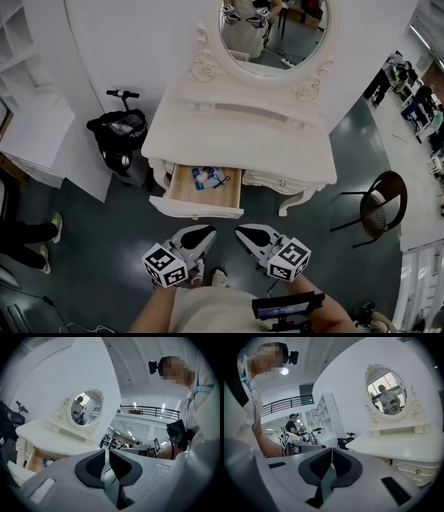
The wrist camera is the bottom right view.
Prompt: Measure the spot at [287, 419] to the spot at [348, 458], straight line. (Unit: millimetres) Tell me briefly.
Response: Around 4916 mm, point to point.

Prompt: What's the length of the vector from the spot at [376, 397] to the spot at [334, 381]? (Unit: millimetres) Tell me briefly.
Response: Best guess: 1077 mm.

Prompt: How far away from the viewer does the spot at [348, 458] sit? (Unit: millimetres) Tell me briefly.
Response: Depth: 66 mm.

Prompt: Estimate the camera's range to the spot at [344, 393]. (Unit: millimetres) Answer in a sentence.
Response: The spot at [344, 393] sits about 927 mm away.

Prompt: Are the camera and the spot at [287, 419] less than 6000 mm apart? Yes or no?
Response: Yes.

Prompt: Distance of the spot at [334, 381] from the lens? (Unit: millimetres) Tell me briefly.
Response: Depth: 1084 mm.

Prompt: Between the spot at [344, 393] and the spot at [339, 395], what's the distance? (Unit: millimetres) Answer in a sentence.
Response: It comes to 152 mm.

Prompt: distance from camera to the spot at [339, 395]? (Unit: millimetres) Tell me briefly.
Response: Around 1060 mm.

